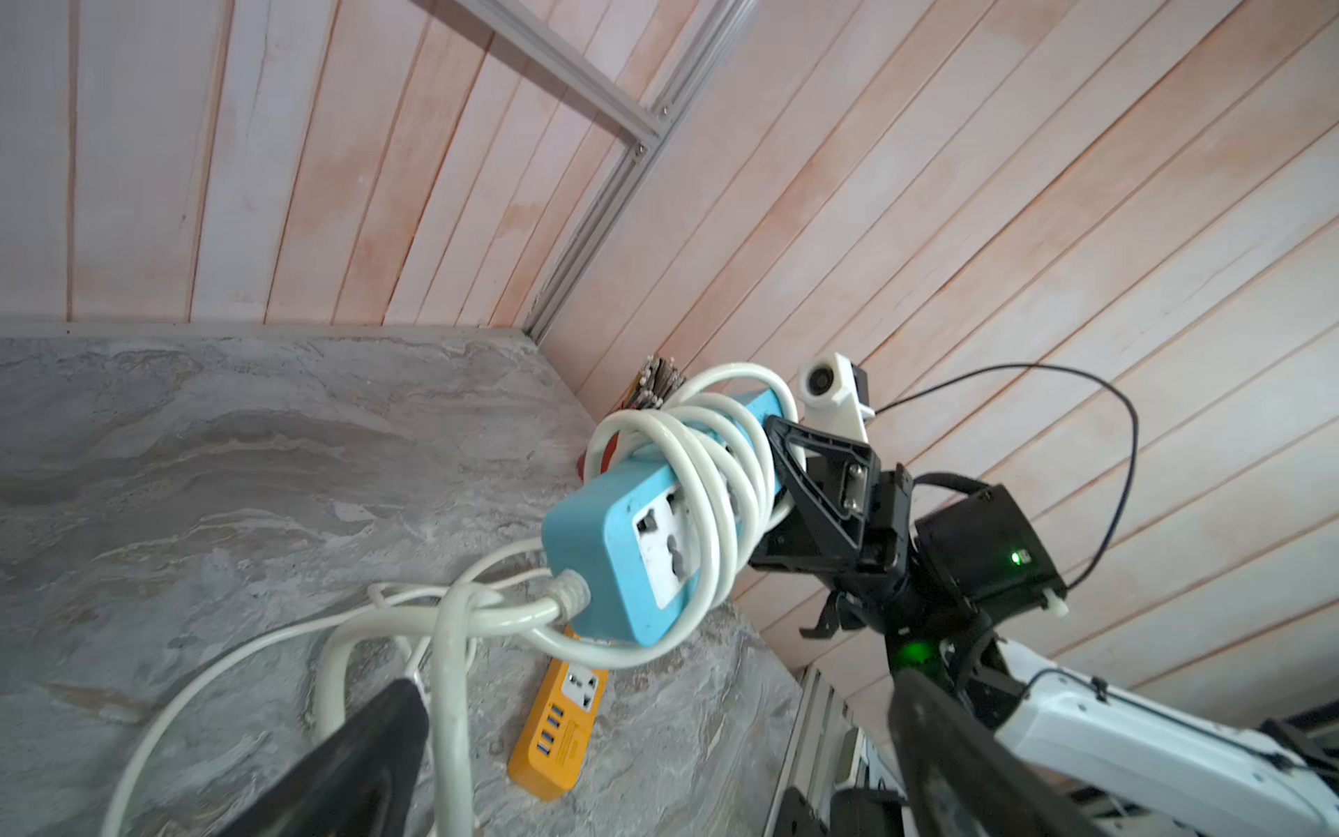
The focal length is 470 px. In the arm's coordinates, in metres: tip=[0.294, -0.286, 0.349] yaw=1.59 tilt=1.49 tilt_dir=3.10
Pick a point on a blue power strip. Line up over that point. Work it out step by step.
Blue power strip: pixel (616, 530)
Spot straight below the gripper: below the image
Error right in the image ≈ -0.003 m
Error up in the image ≈ 0.057 m
Image right, in the arm's axes = (cos(yaw), sin(yaw)) = (cos(1.59), sin(1.59)) = (-0.019, 1.000)
Image up, in the arm's axes = (-sin(yaw), cos(yaw)) = (-1.000, -0.019)
Move = error right · image right + error up · image up = -0.003 · (-0.019, 1.000) + 0.057 · (-1.000, -0.019) = (-0.057, -0.004) m
Target = tip + move = (0.294, -0.286) + (-0.057, -0.004) = (0.237, -0.290) m
Distance to move = √((-0.057)² + (-0.004)²) = 0.057 m
Lined up already (within 0.02 m)? 0.057 ≥ 0.02, so no
